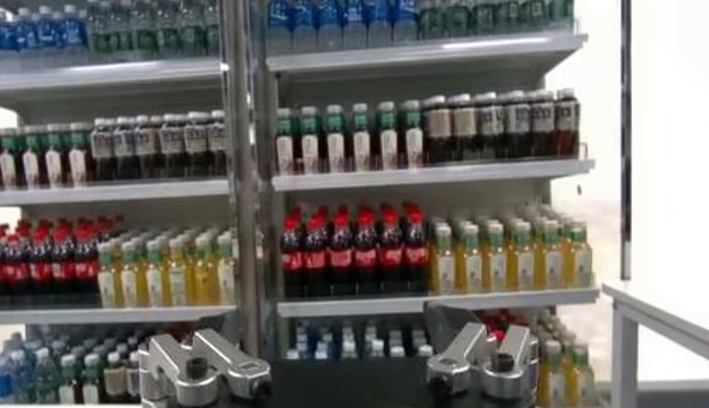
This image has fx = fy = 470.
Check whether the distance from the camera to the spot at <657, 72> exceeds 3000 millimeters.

no

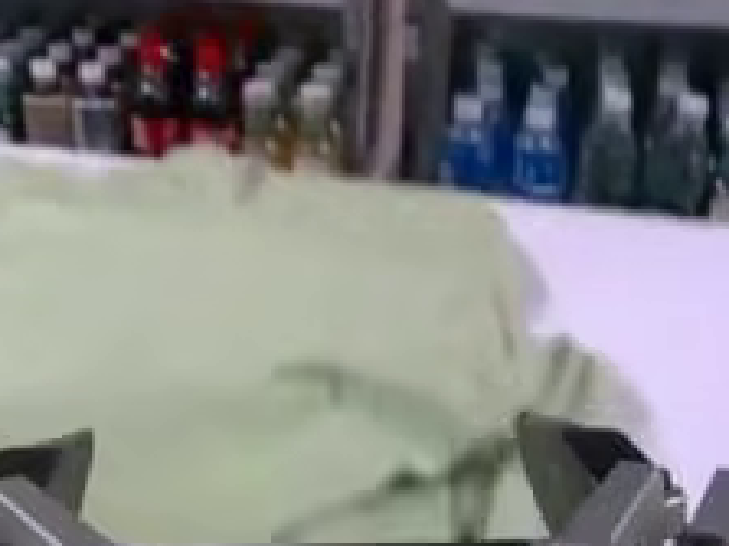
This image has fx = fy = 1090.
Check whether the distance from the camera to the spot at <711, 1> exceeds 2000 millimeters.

no

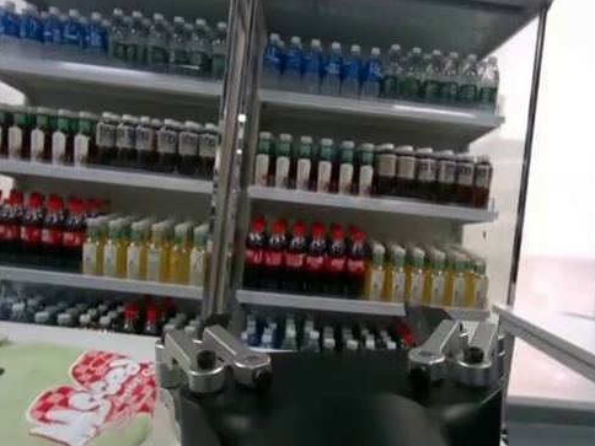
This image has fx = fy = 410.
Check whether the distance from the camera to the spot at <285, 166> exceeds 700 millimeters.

yes

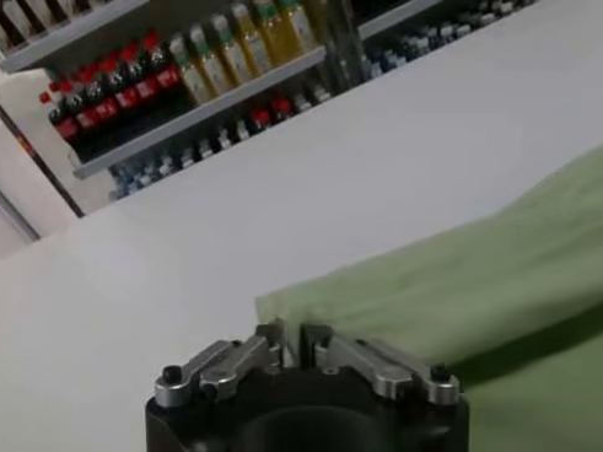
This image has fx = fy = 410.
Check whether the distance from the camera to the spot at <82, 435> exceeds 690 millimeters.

no

